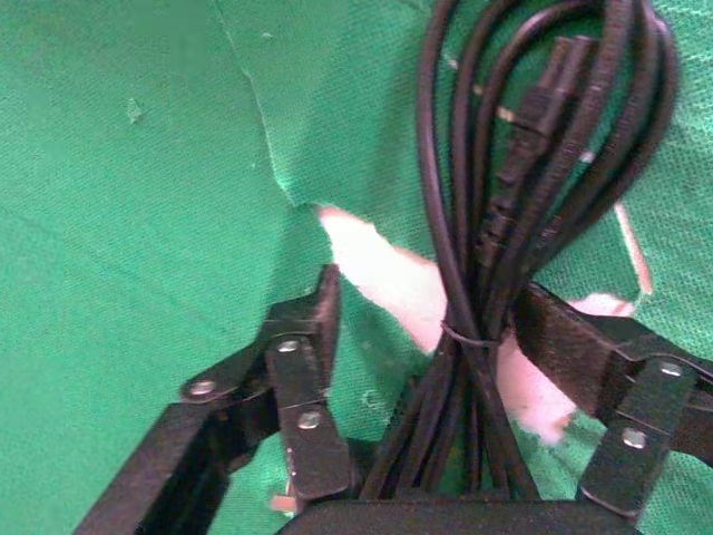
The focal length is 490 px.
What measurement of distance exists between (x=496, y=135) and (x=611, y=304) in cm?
5.8

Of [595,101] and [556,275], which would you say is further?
[556,275]

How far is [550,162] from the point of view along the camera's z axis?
108mm

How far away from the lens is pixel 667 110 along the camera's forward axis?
10.5cm

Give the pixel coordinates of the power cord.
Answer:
(523, 167)

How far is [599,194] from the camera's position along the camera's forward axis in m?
0.113

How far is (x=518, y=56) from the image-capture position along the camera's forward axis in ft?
0.383

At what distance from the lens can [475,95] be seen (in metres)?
0.123

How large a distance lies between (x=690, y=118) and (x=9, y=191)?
0.241 meters

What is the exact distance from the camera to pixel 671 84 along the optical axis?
104 millimetres

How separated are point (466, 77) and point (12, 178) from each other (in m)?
0.185

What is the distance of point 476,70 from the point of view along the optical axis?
121 millimetres

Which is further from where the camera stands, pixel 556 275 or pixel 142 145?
pixel 142 145

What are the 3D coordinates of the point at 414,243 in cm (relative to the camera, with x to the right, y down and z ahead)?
(1.8, -0.7, 14.8)

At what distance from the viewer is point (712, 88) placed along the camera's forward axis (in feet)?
0.358

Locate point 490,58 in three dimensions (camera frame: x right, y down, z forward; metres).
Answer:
(0.034, -0.053, 0.121)

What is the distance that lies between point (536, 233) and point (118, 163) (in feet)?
0.492
